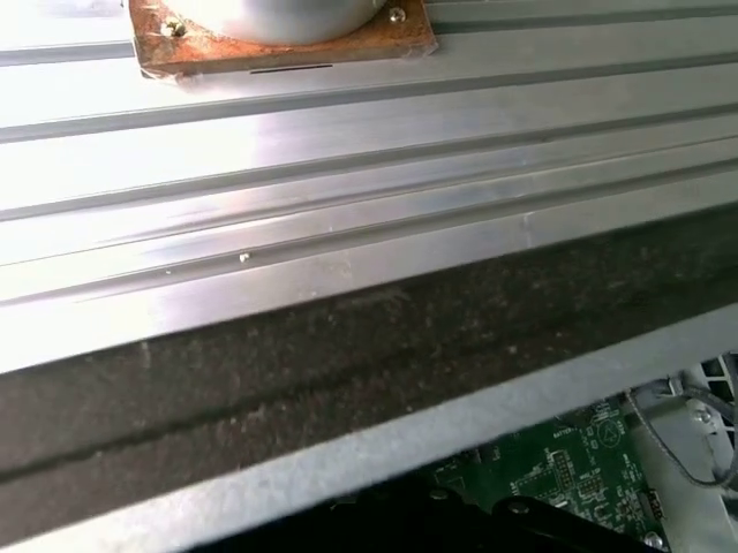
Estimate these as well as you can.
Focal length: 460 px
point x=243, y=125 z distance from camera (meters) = 0.231
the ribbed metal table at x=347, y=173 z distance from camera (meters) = 0.239
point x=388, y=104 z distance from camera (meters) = 0.253
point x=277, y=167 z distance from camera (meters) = 0.231
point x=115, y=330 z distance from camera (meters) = 0.198
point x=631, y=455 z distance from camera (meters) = 0.215
